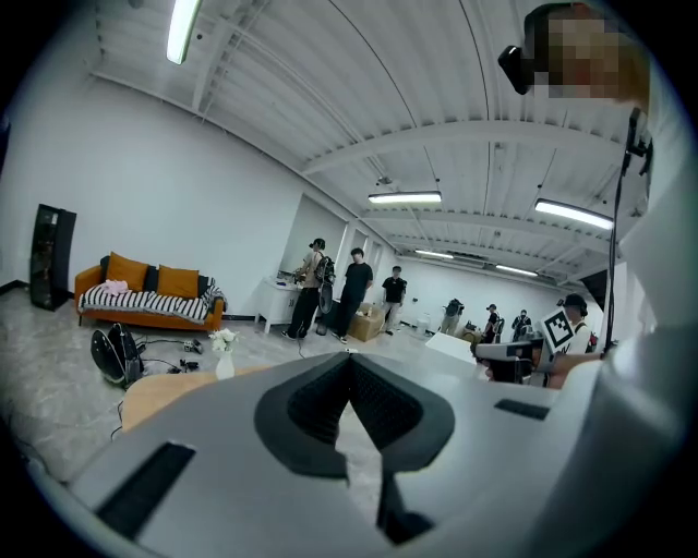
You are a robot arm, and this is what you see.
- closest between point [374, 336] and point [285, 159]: point [285, 159]
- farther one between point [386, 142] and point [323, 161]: point [323, 161]
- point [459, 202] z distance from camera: 7.8ft
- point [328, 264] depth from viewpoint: 8.1ft
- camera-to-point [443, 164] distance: 5.6ft
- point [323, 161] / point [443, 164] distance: 5.5ft
